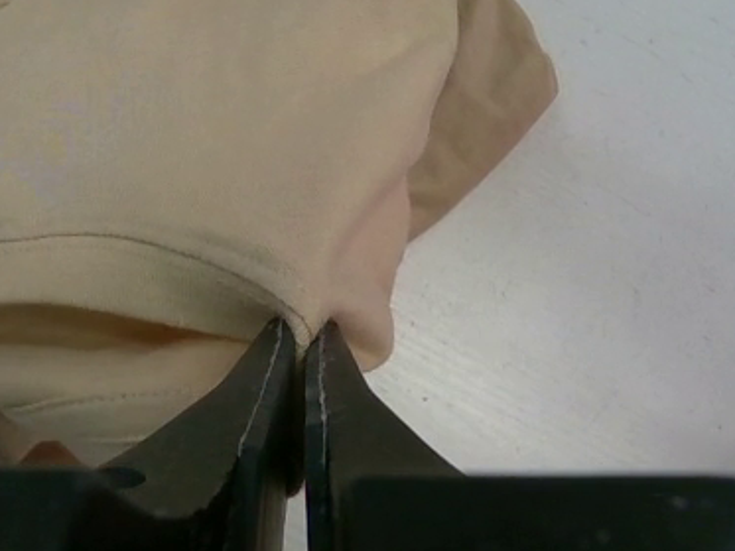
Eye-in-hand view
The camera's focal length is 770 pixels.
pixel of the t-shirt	column 138, row 126
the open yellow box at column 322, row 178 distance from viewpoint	not in frame
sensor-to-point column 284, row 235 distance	18.1 cm
